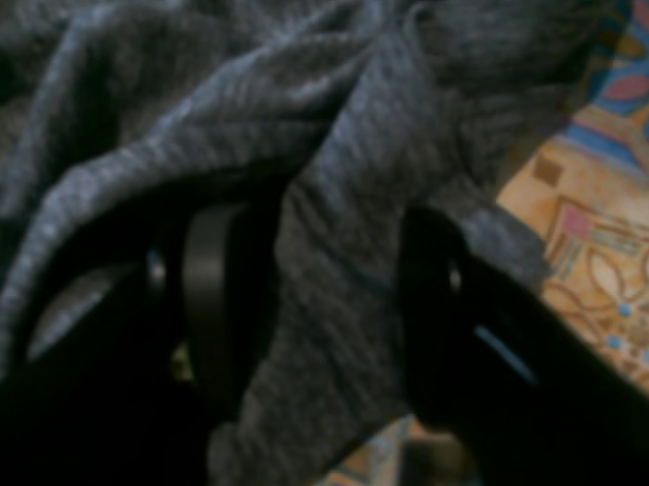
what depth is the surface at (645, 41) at 16.2 centimetres
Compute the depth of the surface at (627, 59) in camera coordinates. 15.9 centimetres
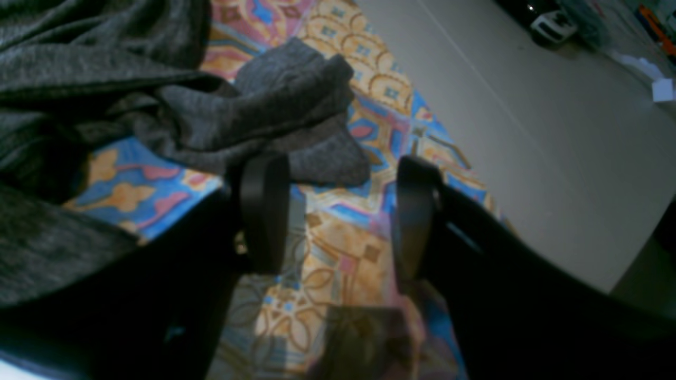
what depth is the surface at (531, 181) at 19.2 centimetres
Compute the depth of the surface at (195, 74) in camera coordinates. 12.8 centimetres
